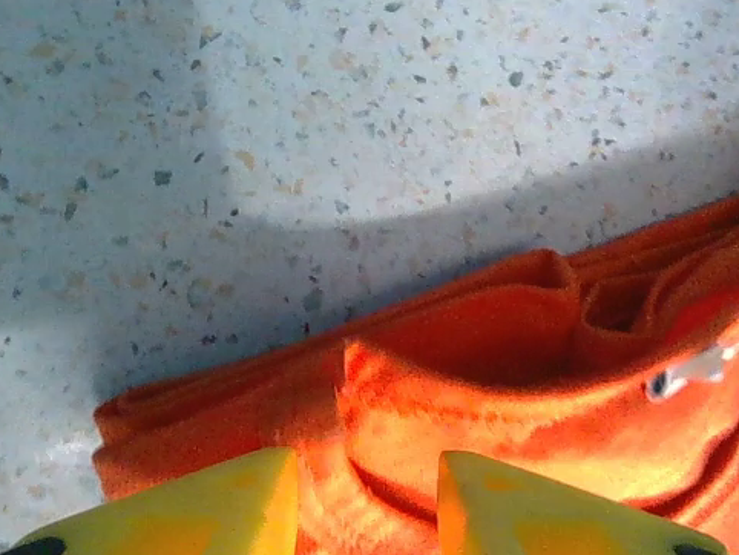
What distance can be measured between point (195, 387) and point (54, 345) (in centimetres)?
2.6

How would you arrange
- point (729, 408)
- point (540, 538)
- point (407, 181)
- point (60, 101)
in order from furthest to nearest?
point (729, 408)
point (407, 181)
point (60, 101)
point (540, 538)

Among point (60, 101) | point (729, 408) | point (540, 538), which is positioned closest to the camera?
point (540, 538)

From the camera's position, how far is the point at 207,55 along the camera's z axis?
0.326 ft

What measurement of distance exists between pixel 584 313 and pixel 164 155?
96 millimetres

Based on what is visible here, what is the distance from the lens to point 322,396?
0.324ft

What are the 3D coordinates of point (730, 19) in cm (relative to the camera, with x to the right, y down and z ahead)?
(8.6, -6.2, 14.1)

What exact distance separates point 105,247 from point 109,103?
0.025 meters

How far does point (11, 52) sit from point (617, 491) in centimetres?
15.2

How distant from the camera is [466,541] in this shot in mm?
72

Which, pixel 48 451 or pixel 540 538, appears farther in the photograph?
pixel 48 451

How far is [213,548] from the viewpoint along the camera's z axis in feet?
0.208

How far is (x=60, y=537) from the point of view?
2.53 inches

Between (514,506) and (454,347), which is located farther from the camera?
(454,347)

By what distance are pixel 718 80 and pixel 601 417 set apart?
89 mm

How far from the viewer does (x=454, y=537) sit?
0.080m

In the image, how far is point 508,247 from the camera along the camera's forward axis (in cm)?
13.9

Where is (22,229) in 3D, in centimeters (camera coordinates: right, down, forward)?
(-5.8, -0.8, 9.8)

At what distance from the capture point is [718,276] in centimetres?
14.1

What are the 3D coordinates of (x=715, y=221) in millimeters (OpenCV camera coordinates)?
(90, -15, 156)

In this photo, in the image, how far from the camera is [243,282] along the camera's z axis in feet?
0.383

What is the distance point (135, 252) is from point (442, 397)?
0.202ft
